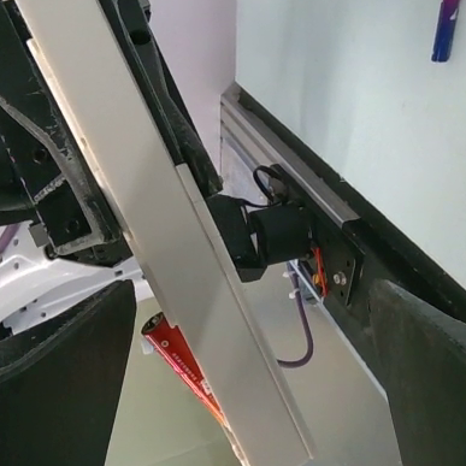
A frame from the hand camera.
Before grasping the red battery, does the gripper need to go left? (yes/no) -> yes
